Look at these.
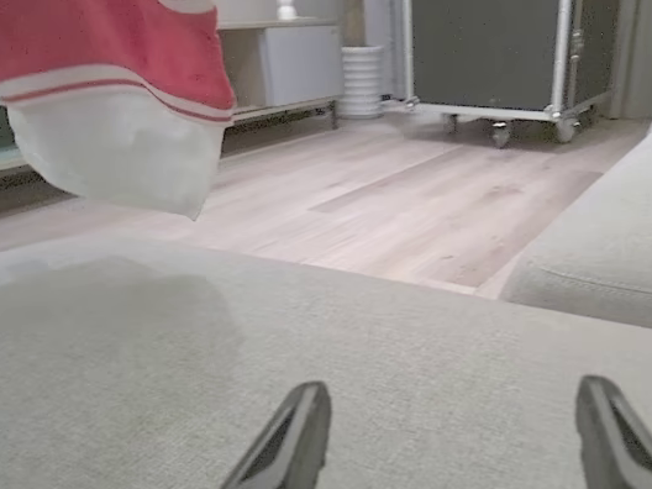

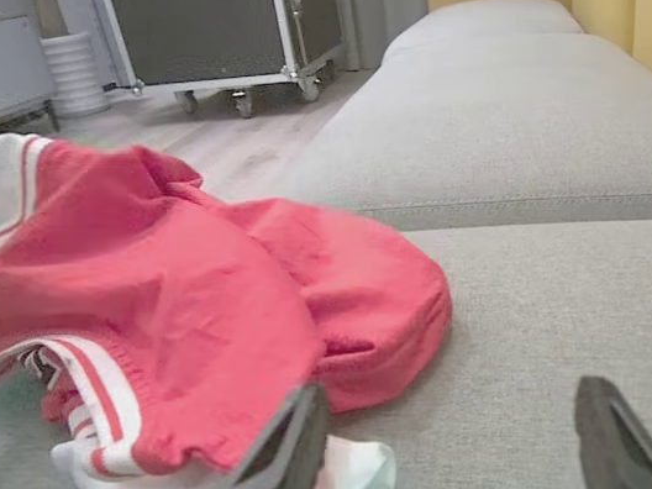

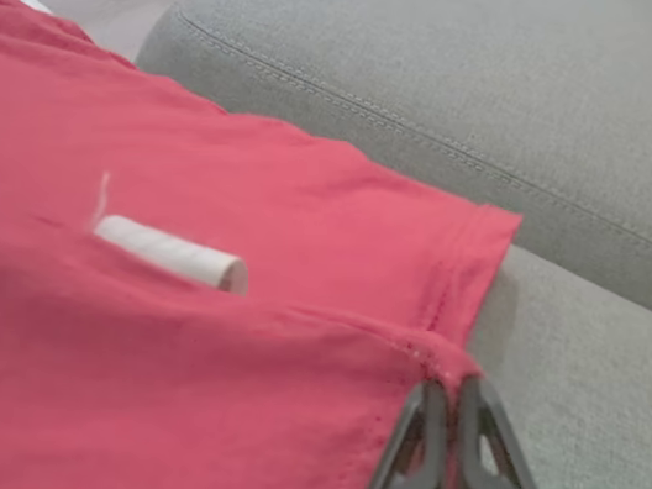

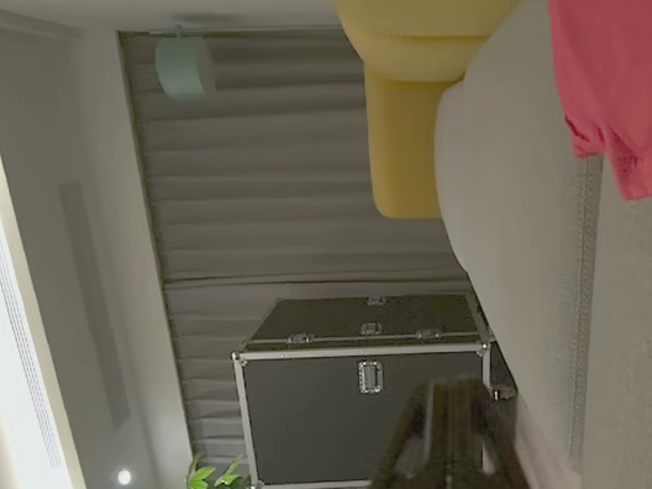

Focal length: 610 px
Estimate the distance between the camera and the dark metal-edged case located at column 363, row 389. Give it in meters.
2.73
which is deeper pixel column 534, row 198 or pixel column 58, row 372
pixel column 58, row 372
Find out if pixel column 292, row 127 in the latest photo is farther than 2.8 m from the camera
Yes
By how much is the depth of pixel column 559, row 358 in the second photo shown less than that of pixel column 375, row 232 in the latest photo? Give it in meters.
3.46
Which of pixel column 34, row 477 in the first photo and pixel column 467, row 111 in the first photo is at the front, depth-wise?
pixel column 34, row 477 in the first photo
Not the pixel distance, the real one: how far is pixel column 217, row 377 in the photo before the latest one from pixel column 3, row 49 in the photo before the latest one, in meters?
0.20
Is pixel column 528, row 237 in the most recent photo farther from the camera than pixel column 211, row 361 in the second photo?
Yes
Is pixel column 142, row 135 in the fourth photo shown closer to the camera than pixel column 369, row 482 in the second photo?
No
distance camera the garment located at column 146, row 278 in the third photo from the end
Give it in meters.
0.25
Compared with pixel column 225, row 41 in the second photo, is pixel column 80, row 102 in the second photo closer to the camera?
No
